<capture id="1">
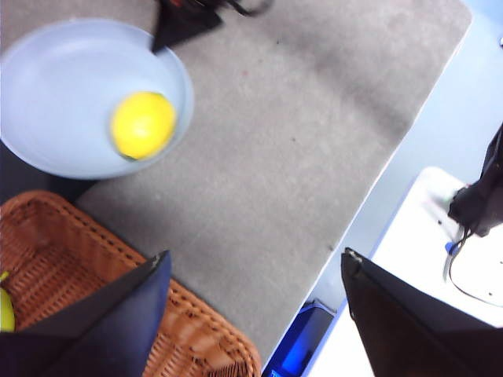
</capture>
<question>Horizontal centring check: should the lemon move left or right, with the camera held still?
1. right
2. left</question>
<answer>1.</answer>
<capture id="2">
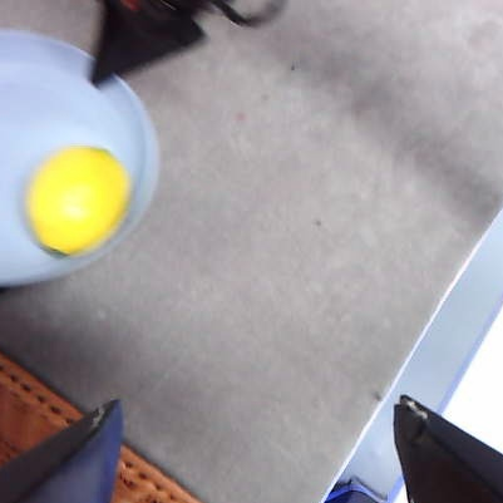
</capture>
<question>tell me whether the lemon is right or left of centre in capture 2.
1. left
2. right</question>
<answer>1.</answer>
